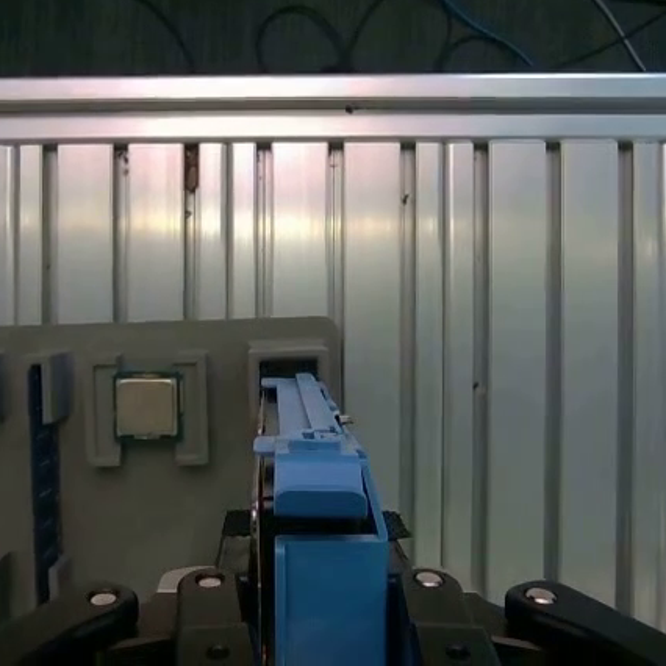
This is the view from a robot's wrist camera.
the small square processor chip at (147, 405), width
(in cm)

3.4

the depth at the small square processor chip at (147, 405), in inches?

12.7

